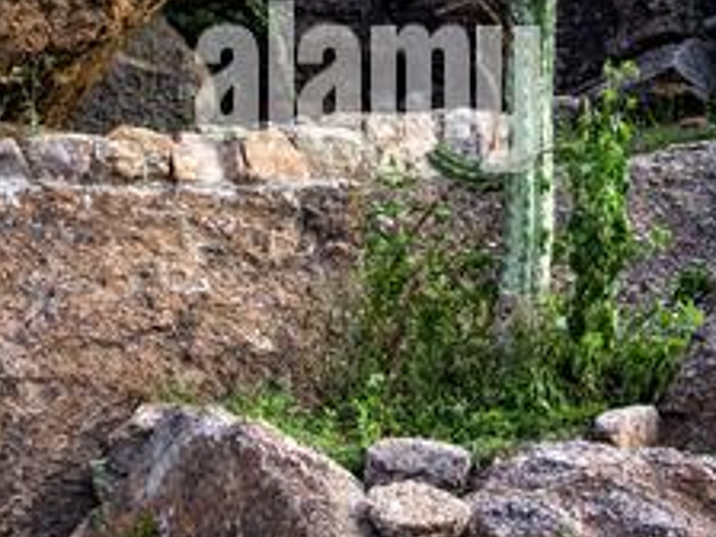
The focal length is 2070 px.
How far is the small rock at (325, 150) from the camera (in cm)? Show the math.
Edge pixels: (296, 148), (366, 148)
True size ≈ 24.6 cm
Size in the image = 366 - 296 = 70 px
Depth = focal length × true size / size in the image = 2070 × 24.6 / 70 = 727.5 cm
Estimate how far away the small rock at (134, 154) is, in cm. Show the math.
Edge pixels: (95, 154), (171, 154)
True size ≈ 25.0 cm
Size in the image = 171 - 95 = 76 px
Depth = focal length × true size / size in the image = 2070 × 25.0 / 76 = 680.9 cm
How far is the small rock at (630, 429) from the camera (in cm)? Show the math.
Edge pixels: (592, 427), (659, 427)
True size ≈ 19.5 cm
Size in the image = 659 - 592 = 67 px
Depth = focal length × true size / size in the image = 2070 × 19.5 / 67 = 602.5 cm
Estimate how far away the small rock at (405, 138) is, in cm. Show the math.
Edge pixels: (365, 139), (438, 139)
True size ≈ 26.7 cm
Size in the image = 438 - 365 = 73 px
Depth = focal length × true size / size in the image = 2070 × 26.7 / 73 = 757.1 cm
